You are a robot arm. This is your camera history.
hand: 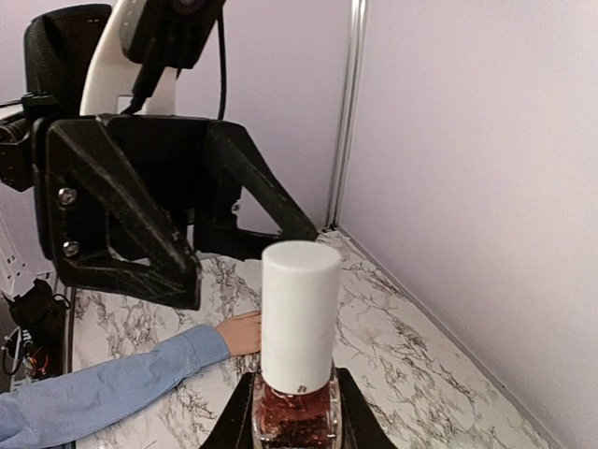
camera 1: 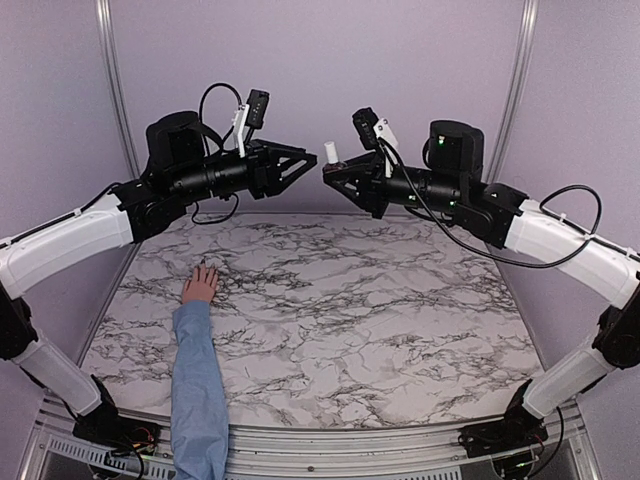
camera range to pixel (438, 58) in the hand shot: 53.3 centimeters
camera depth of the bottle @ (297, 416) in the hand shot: 6.4 centimeters
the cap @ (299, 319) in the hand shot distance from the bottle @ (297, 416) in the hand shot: 2.5 centimeters
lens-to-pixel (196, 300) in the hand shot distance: 7.7 centimeters
